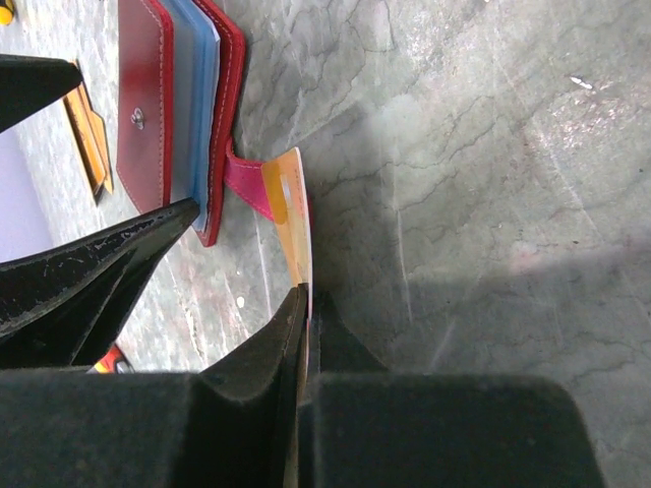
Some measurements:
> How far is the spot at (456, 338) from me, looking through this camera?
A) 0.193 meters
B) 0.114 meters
B
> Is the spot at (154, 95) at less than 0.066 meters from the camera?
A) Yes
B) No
B
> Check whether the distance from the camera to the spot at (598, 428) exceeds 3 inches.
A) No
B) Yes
B
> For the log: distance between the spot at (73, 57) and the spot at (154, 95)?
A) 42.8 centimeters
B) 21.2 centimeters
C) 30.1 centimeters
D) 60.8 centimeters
B
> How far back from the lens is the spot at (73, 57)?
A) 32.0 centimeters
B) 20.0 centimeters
A
